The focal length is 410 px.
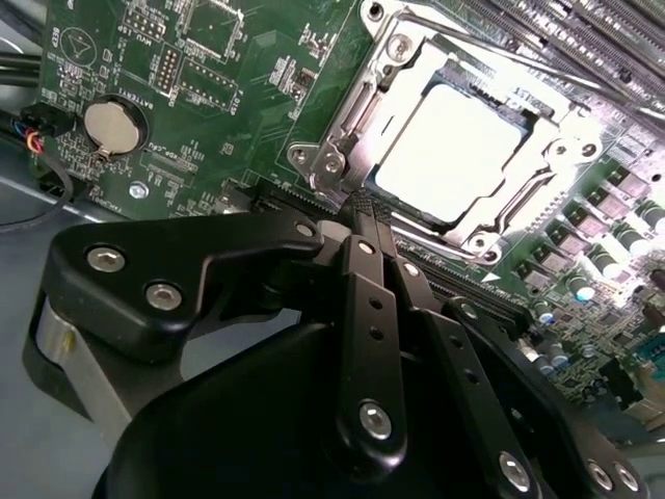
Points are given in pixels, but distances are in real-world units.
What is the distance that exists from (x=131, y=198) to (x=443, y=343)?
0.144 metres

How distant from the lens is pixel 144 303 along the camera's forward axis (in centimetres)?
6.8

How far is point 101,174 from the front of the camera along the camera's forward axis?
0.553 ft

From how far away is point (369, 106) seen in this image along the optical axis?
0.143m

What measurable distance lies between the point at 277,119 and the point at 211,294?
0.085 m

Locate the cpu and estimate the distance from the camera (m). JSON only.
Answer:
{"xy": [466, 145], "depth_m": 0.147}

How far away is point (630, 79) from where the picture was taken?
0.138m

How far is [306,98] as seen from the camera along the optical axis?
0.487 ft

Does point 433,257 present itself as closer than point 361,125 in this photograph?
No

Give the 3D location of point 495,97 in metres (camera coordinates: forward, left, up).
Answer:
(0.141, -0.057, 0.052)

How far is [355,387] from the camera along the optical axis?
6.7cm

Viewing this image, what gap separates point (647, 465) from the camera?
0.583 ft

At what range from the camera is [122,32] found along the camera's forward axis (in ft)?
0.457

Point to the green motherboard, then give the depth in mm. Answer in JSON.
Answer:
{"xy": [207, 84], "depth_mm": 147}

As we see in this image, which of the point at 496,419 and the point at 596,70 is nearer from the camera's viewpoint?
the point at 496,419

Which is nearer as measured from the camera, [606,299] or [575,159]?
[575,159]

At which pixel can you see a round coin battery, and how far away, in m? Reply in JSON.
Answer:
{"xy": [113, 124], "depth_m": 0.150}

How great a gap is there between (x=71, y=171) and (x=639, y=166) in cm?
22.6

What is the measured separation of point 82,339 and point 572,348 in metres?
0.222

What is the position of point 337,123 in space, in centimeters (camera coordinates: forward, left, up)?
(14.8, -0.2, 4.5)
